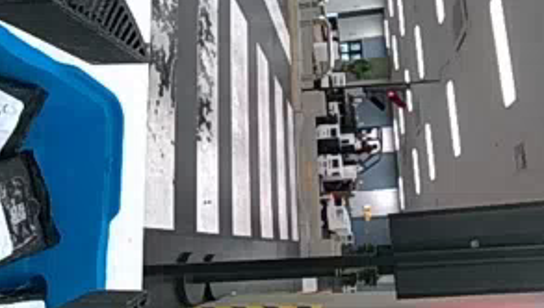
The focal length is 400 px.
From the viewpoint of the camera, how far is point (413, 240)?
1.486 m

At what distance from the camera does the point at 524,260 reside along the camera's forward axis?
1374 mm

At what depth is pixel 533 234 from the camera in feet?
4.594

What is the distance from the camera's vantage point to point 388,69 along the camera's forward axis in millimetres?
9212

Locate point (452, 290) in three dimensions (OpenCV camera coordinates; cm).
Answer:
(67.6, 51.2, 144.5)

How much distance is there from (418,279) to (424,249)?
0.117 metres

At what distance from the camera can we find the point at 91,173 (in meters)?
0.400

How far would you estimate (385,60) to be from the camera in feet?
30.743

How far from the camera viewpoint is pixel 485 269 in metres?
1.410

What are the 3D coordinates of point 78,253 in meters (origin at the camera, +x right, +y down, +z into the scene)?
(-0.180, 0.093, 0.382)

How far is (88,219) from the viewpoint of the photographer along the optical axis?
1.280 ft

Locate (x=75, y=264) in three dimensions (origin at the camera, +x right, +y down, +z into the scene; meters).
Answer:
(-0.183, 0.103, 0.379)

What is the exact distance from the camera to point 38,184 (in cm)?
35.6
